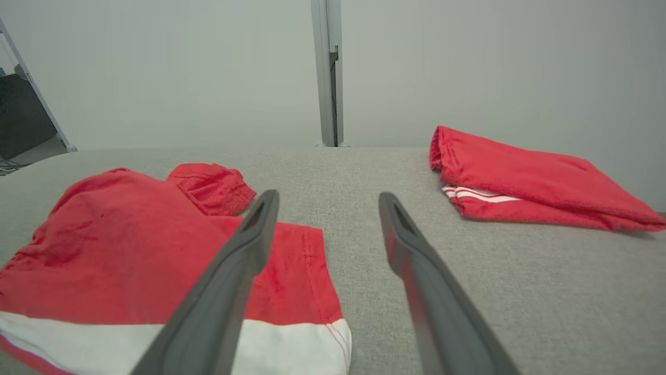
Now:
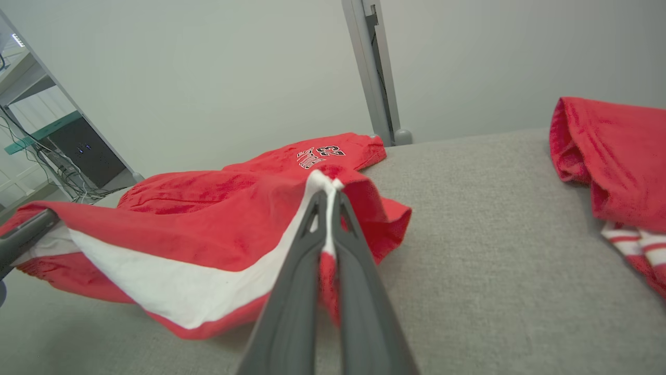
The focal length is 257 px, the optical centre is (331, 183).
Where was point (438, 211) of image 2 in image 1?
[362, 177]
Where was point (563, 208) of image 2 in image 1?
[428, 180]
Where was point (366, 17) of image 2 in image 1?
[330, 53]
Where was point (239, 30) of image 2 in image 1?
[223, 35]
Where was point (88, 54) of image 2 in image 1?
[55, 16]
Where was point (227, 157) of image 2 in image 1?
[181, 144]
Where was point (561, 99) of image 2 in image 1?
[438, 127]
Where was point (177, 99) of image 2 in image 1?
[142, 80]
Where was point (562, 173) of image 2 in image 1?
[432, 166]
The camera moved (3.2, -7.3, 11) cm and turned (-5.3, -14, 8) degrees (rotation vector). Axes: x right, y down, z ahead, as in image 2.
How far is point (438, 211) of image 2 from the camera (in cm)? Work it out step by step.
In image 1: (362, 177)
Lens distortion: small
Corrected for the turn = (362, 177) rotated by (5.3, 14, -8) degrees = (426, 143)
Shift in y = 143 - 211 = -68 px
Pixels from centre = 143 - 183 = -40 px
Depth = (focal length × move down - pixels from centre × move ahead) / shift = (257 × (-7.3) - (-40) × 11) / (-68) = (-1876.1 - (-440)) / (-68) = -1436.1 / (-68) = 21.1 cm
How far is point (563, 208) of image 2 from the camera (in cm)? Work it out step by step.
In image 1: (428, 180)
Lens distortion: too large to triangulate
Depth ≈ 17.6 cm
